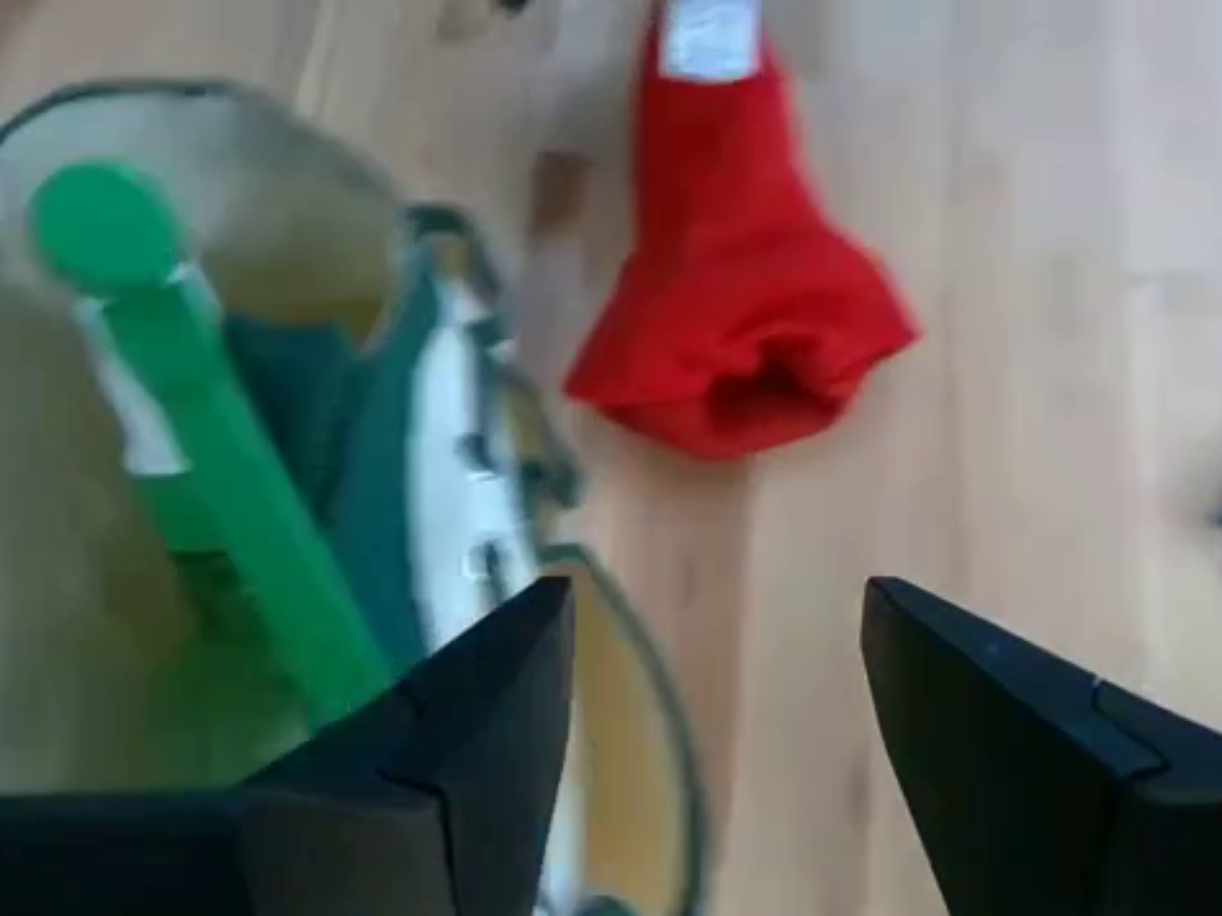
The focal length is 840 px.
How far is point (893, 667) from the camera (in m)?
0.09
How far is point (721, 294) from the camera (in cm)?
23.5
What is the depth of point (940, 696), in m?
0.08
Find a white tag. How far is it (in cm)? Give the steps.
Location: (708, 37)
Endpoints: (662, 41), (757, 41)
Span in pixels = 757 - 662 = 95 px
True span ~ 2.8 cm
Distance from the camera = focal length * true span / span in pixels = 840 * 2.8 / 95 = 24.8 cm
